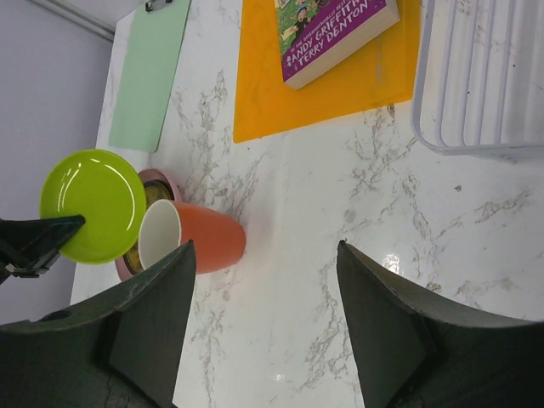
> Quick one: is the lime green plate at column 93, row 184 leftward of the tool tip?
yes
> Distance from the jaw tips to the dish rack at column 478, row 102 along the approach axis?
150 millimetres
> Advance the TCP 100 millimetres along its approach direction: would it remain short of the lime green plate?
yes
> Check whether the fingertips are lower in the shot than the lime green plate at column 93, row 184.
yes
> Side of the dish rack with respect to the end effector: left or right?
right
